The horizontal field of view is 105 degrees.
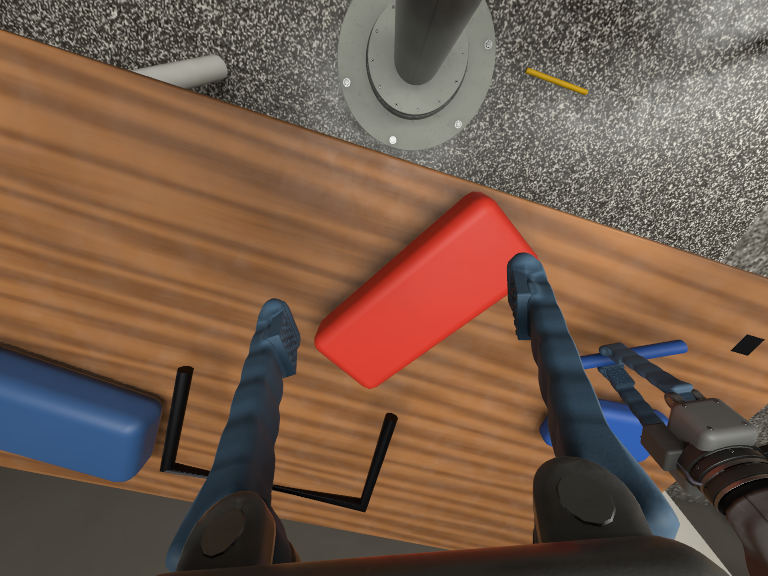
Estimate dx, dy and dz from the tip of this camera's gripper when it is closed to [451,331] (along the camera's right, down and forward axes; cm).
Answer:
(9.3, 5.8, 26.6)

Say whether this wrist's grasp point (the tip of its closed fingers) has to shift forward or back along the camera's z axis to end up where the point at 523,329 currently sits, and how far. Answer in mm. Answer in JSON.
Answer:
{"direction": "back", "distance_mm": 39}

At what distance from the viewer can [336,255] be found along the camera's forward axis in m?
0.477

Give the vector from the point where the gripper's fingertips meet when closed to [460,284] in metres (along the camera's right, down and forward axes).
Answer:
(0.097, -0.012, 0.230)

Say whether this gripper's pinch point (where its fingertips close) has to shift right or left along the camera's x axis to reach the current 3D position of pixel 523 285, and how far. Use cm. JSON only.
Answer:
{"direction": "right", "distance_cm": 5.6}

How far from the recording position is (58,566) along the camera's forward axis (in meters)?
1.033

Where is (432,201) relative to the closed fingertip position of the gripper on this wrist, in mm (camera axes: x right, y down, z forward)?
(64, -134, 261)

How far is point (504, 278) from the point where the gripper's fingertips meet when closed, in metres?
0.273

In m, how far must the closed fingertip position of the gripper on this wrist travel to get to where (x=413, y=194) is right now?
0.296

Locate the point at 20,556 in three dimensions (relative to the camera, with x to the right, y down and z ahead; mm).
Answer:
(-1257, 928, 1029)

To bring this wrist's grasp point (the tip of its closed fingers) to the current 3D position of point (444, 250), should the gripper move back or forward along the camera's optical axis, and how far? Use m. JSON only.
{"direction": "forward", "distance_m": 0.209}

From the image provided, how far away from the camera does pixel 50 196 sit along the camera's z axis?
0.447m

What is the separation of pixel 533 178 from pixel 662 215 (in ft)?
1.946

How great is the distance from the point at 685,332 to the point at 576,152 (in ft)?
3.003

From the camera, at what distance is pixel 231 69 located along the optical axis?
3.534 feet

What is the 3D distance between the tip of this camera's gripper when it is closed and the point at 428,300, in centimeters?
24.8

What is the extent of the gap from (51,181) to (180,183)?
0.629 ft

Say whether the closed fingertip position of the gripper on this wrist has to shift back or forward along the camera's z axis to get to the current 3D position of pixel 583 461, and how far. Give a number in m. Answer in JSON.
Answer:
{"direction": "back", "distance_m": 0.113}

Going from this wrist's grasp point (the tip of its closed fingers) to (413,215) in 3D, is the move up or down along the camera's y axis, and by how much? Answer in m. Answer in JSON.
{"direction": "up", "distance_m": 0.116}

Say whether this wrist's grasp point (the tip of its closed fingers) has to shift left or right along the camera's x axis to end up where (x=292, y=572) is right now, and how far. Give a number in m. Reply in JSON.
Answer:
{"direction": "left", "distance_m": 0.023}
